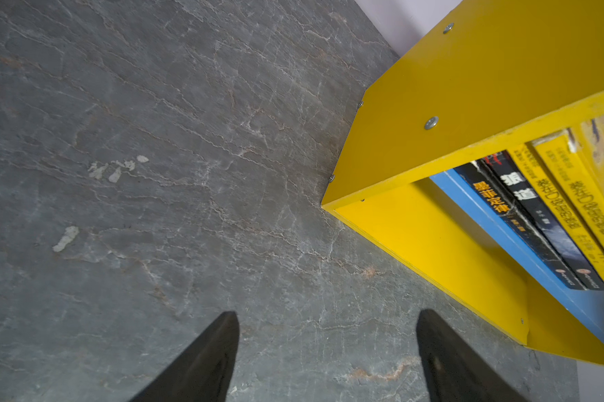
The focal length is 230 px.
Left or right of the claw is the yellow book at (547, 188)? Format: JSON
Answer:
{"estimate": "right"}
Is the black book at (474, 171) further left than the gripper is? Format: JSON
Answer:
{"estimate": false}
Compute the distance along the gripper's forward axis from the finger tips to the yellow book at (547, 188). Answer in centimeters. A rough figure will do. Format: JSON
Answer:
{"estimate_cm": 7}
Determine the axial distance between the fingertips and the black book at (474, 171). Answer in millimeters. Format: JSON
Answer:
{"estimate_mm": 80}
